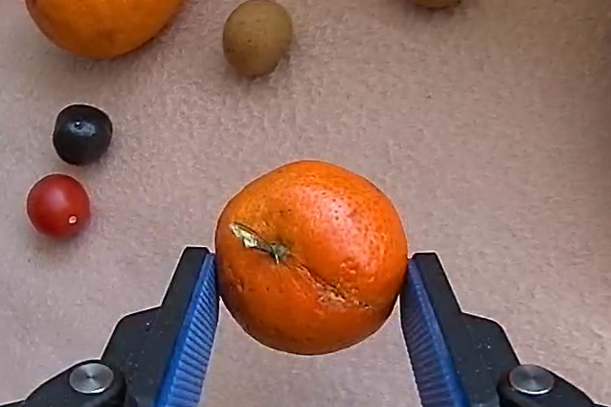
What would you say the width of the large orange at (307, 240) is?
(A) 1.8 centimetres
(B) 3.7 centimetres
(B) 3.7 centimetres
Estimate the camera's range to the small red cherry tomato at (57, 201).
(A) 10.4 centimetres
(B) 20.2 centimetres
(B) 20.2 centimetres
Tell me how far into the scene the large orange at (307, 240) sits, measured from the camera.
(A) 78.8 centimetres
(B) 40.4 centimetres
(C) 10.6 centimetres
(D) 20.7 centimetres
(C) 10.6 centimetres
